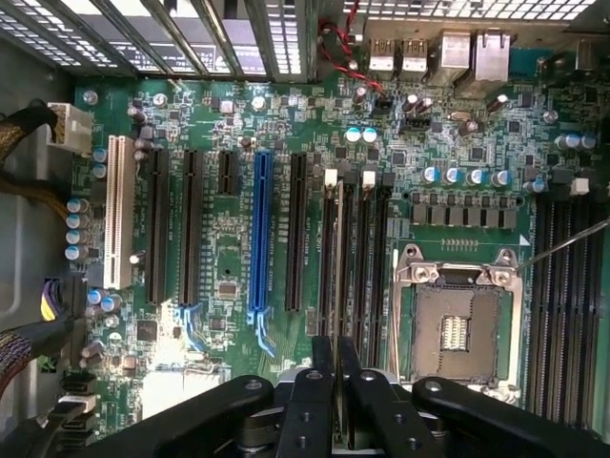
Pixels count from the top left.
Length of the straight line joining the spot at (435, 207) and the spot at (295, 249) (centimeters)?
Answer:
Close to 8.3 centimeters.
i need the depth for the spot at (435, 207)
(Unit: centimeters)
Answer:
It's about 21.4 centimeters away.
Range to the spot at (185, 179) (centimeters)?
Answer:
Estimated at 21.2 centimeters.
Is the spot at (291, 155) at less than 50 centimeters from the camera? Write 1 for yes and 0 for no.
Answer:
1
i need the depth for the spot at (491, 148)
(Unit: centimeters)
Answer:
Somewhere near 21.8 centimeters.
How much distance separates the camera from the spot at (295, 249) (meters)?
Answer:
The spot at (295, 249) sits about 0.215 meters away.
